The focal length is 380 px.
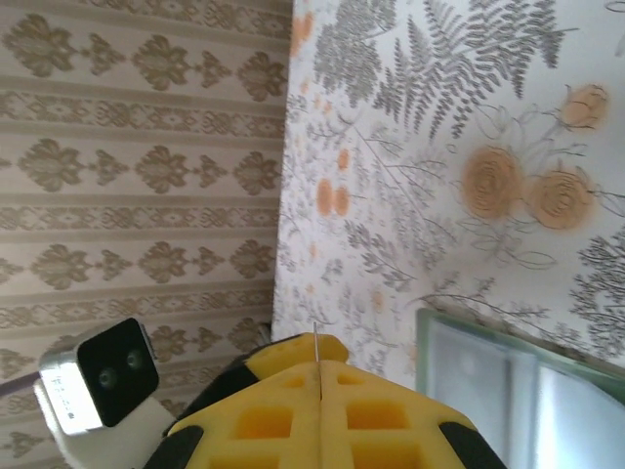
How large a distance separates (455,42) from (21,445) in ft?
2.583

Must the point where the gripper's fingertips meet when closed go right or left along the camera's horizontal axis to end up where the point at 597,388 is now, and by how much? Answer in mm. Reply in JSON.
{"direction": "right", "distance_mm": 112}

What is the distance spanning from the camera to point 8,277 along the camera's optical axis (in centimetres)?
50.8

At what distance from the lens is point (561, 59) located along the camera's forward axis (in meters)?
0.168

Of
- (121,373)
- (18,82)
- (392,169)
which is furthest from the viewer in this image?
(18,82)

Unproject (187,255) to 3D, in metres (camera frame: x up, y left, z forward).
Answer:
(-0.033, 0.199, 0.592)

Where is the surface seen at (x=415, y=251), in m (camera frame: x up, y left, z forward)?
(-0.012, -0.070, 0.268)

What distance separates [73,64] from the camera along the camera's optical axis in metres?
0.469

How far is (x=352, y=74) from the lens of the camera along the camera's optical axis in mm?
343

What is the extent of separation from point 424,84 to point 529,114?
0.287 feet

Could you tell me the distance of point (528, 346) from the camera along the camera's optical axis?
18.2 centimetres

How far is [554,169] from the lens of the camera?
0.567ft

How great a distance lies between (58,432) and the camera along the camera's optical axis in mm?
166

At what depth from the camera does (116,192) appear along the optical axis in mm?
529

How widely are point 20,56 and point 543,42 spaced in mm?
544

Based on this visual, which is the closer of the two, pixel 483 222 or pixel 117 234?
pixel 483 222

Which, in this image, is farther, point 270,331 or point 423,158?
point 270,331

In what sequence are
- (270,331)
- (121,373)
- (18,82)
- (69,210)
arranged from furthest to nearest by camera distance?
(270,331) → (69,210) → (18,82) → (121,373)

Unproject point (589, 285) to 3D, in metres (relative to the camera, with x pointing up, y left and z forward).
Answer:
(-0.022, -0.116, 0.160)

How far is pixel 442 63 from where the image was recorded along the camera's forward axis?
23.7 centimetres

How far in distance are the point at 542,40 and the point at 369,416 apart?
0.620ft

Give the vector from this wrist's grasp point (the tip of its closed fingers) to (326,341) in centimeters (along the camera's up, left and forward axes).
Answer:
(-2.5, -0.5, 12.3)

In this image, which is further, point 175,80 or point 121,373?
point 175,80

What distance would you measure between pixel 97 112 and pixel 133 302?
277 millimetres

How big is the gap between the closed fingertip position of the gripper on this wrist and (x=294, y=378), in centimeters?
1.4

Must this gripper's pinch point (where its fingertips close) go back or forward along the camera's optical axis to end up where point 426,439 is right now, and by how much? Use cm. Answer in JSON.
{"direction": "back", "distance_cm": 3.5}

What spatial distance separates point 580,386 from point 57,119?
0.582m
